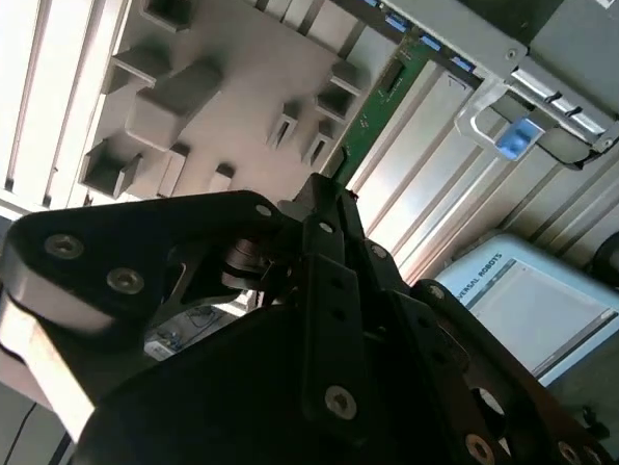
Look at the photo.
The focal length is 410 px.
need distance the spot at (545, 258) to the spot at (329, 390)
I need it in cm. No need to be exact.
About 43 centimeters

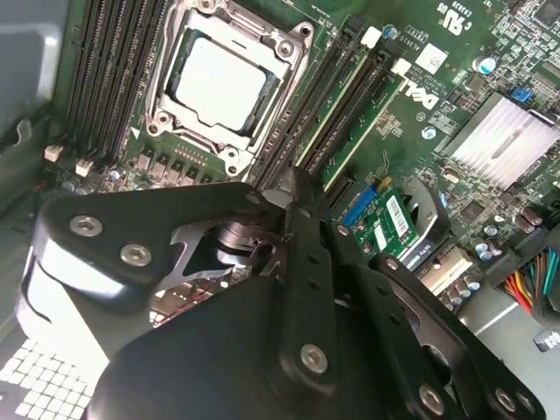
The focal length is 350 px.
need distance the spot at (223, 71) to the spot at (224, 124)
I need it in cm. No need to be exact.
About 3 centimeters

